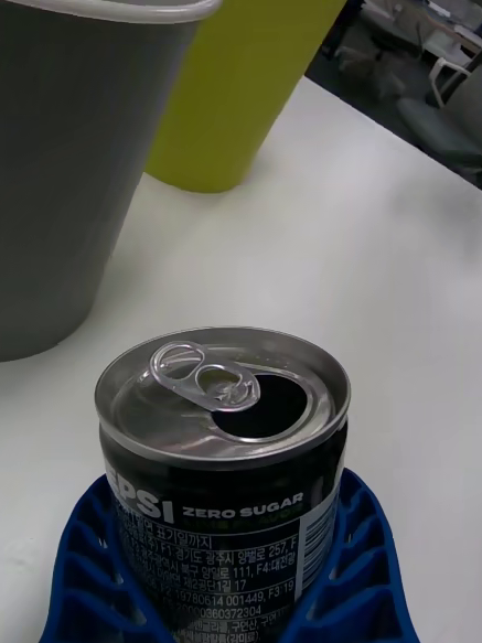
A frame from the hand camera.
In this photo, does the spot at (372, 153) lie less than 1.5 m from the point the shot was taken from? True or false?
True

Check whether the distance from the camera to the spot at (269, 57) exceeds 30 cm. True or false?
True

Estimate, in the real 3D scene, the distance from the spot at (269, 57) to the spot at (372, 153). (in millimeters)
440 mm

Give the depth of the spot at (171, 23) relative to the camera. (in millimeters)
158 mm

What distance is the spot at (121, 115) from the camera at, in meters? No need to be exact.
0.18 m

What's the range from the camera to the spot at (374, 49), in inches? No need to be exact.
150 in

